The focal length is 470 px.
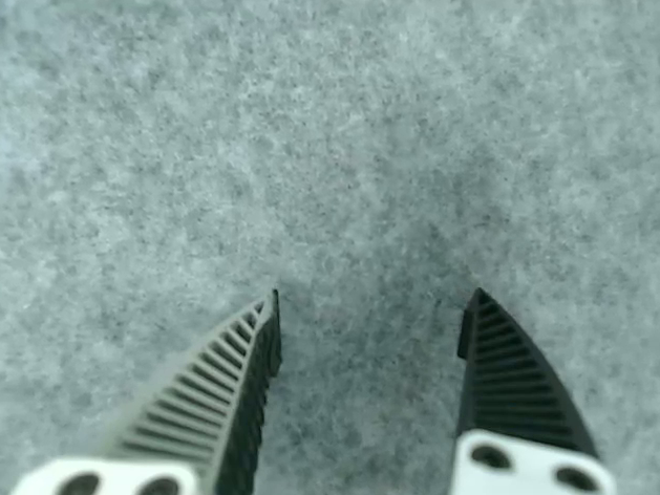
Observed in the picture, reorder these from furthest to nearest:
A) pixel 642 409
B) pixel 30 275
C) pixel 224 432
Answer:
1. pixel 642 409
2. pixel 30 275
3. pixel 224 432

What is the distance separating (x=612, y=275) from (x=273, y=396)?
10.0 centimetres

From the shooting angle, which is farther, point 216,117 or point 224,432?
point 216,117

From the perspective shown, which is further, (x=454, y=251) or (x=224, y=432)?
(x=454, y=251)

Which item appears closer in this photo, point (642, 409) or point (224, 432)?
point (224, 432)

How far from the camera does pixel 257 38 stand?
0.108 meters

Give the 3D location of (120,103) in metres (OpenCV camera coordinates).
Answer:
(-0.046, -0.031, 0.104)

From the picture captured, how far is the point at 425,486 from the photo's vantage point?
0.422ft

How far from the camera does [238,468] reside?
0.276 feet

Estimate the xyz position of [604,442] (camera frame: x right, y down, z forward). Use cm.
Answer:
(8.1, 5.8, 14.0)

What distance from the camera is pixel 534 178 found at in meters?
0.127

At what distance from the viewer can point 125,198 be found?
0.347 feet

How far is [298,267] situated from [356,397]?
0.037 metres

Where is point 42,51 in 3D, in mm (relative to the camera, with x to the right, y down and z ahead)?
(-60, -41, 100)

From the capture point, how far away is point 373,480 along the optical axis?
12.5cm

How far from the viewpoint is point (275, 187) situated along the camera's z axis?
113mm

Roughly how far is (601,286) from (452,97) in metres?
0.069

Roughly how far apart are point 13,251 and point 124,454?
54 millimetres

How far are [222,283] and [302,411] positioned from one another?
3.8 cm

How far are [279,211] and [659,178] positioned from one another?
0.359 ft

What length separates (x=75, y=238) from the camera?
10.4 centimetres

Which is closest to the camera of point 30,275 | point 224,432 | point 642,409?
point 224,432

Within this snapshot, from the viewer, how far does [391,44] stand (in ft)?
0.377
